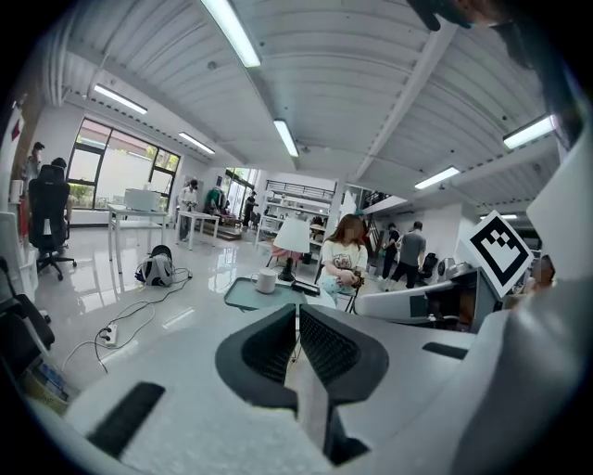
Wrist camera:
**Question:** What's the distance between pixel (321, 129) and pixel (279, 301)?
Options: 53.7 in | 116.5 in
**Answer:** 116.5 in

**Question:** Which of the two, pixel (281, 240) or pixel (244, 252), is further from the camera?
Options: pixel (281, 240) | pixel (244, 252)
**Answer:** pixel (244, 252)

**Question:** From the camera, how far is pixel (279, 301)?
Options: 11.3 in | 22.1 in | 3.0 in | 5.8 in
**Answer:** 22.1 in

